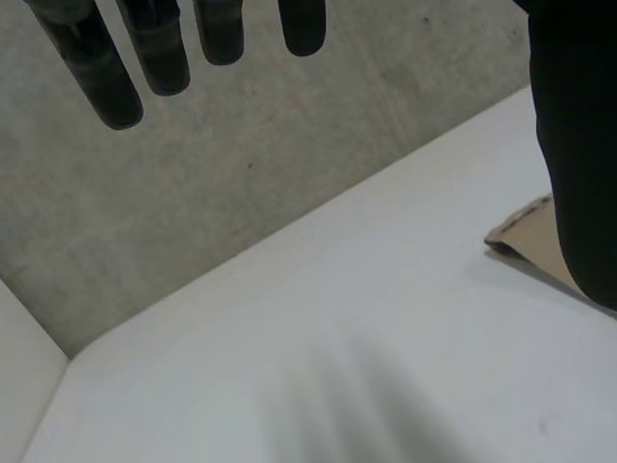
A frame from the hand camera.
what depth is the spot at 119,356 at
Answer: 0.622 m
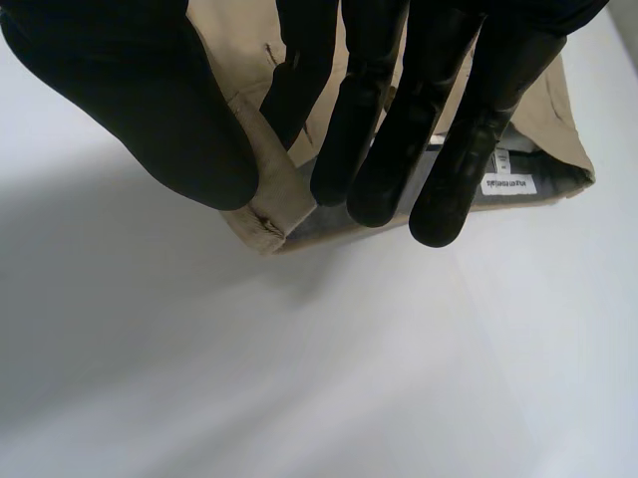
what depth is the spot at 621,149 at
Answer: 0.506 m
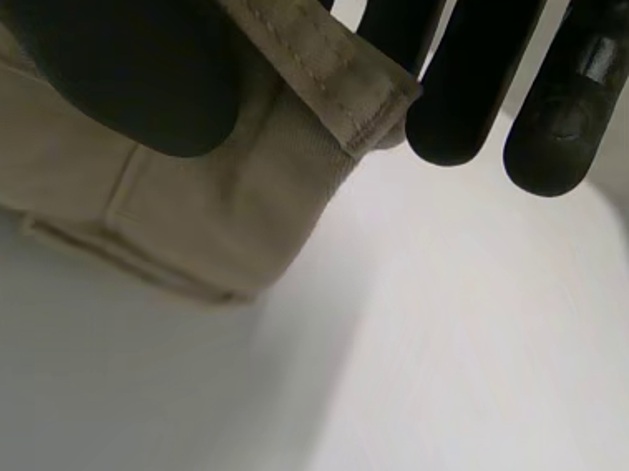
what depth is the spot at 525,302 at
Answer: 0.374 m
